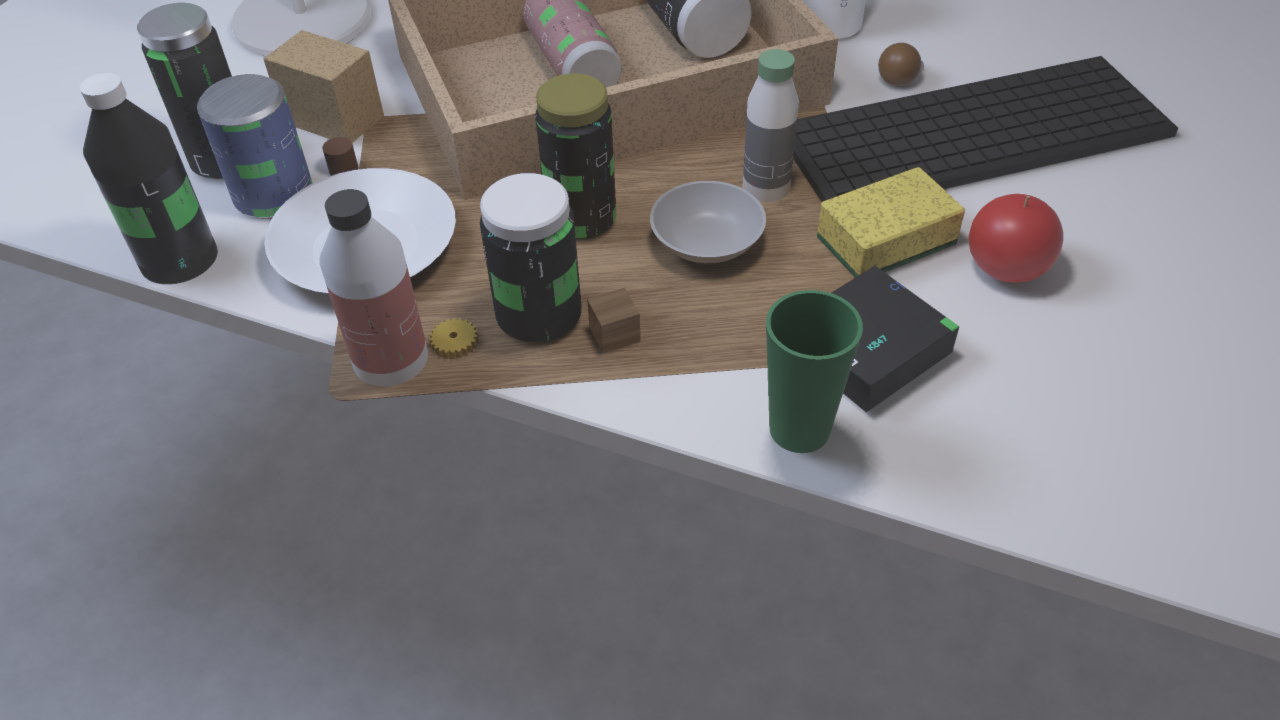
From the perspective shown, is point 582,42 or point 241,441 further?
point 241,441

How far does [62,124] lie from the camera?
1.113m

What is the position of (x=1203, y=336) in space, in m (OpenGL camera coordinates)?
(0.453, 0.019, -0.885)

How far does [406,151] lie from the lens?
3.508 feet

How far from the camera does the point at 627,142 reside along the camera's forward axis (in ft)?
3.420

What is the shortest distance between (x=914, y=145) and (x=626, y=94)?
274mm

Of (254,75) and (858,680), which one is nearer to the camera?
(254,75)

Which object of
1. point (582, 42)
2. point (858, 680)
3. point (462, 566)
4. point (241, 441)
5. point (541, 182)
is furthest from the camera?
point (241, 441)

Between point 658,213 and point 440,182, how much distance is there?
22.0 centimetres

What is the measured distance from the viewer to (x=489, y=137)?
98.0 cm

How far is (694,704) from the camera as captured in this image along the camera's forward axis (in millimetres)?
1589

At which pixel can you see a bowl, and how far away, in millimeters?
(707, 221), 985 millimeters

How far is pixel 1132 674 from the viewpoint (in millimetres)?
1605

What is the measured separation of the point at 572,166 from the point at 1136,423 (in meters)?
0.485

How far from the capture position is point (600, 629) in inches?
65.83

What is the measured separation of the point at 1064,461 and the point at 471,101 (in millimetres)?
666

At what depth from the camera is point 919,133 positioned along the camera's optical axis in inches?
41.08

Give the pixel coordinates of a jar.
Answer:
(531, 257)

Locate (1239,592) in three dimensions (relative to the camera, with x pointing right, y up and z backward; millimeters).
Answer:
(398, -154, -731)
